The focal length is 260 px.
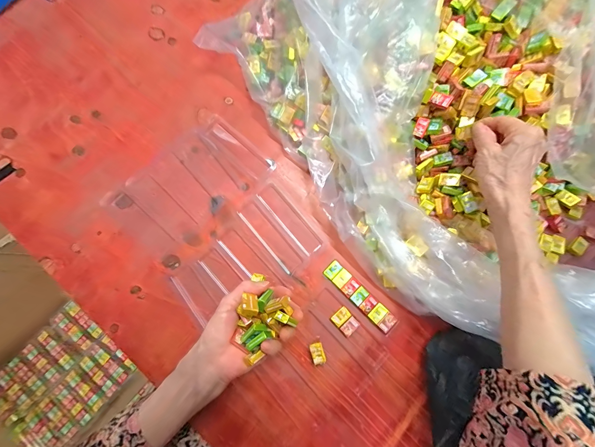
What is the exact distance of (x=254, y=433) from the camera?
13.10 inches

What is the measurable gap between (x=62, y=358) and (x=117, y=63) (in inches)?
28.13

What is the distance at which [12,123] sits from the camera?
415 mm

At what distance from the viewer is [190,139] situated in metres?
0.413

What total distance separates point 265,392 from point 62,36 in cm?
67.8

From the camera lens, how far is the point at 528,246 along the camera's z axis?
232mm

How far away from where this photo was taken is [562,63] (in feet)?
1.105

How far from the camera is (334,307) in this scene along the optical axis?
1.179 feet

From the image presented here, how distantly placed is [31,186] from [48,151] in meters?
0.060

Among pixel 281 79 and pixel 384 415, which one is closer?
pixel 384 415

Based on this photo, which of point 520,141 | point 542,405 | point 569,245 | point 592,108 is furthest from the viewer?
point 569,245

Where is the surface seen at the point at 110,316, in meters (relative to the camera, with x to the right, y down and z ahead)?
(-0.262, 0.130, 0.357)

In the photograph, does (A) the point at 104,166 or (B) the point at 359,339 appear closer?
(B) the point at 359,339

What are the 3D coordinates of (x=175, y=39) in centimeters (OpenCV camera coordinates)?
(-22.1, -33.2, 46.3)

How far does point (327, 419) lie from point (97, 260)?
39.2cm

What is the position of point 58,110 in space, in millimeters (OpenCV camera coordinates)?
(-393, -185, 419)

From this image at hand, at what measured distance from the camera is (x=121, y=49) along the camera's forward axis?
456mm

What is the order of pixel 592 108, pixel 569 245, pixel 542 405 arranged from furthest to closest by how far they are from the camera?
pixel 569 245
pixel 592 108
pixel 542 405

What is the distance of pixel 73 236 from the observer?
37.7 cm

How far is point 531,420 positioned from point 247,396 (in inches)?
11.67

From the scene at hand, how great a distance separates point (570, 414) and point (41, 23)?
0.855 m

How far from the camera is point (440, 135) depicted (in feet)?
1.169

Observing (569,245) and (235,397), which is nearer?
(235,397)
